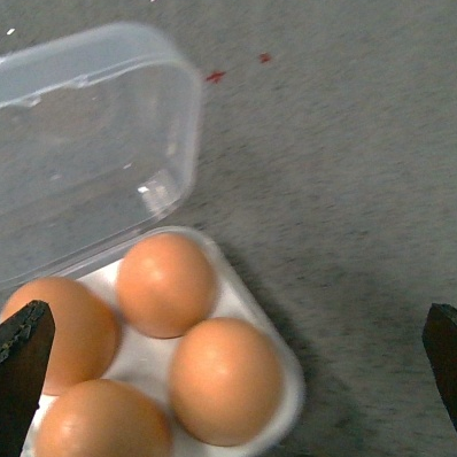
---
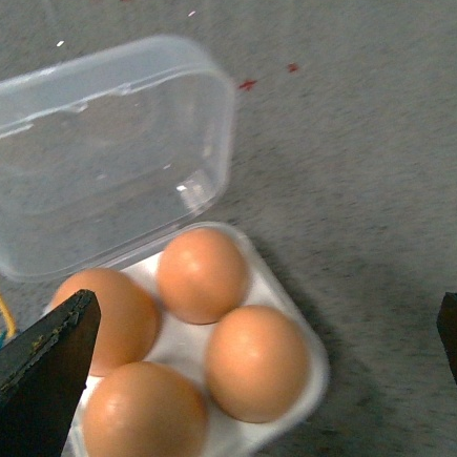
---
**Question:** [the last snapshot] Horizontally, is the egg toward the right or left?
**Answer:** Left.

